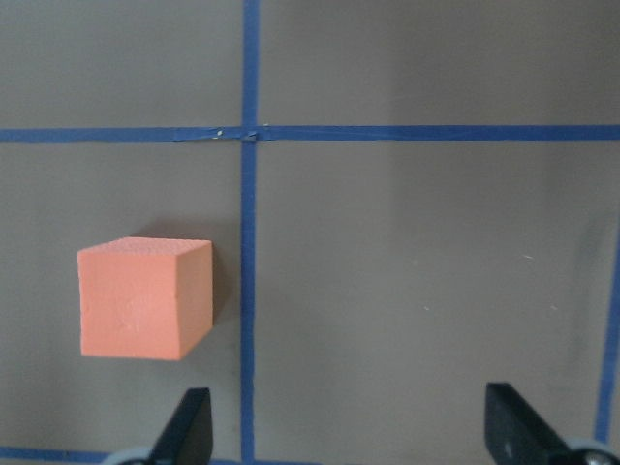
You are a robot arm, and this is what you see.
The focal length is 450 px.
Operator: From the wrist camera view, is the orange block on the gripper's left side? Answer yes or no.
Robot: Yes.
Operator: If I want the jaws centered on the orange block vertically in the wrist view, how far up or down do I go, in inches? Just the number. Use signs: + is down.
Robot: -0.8
Operator: What's the distance to the orange block from the camera position, in inches? Just the number.
Robot: 9.8
